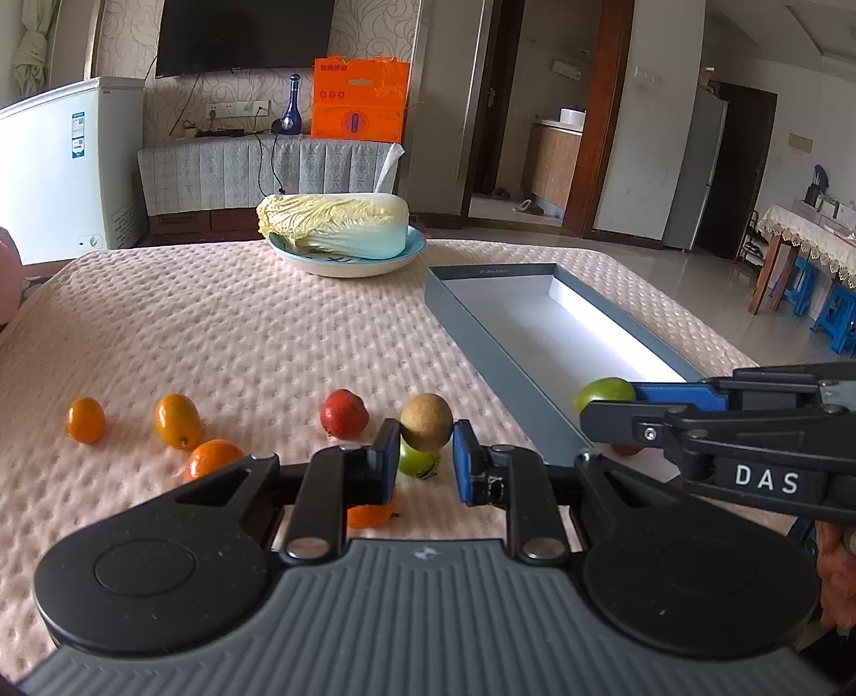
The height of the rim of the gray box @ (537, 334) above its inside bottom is 3.9 cm.
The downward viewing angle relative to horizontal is 33°.
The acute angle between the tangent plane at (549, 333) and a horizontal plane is 0°.
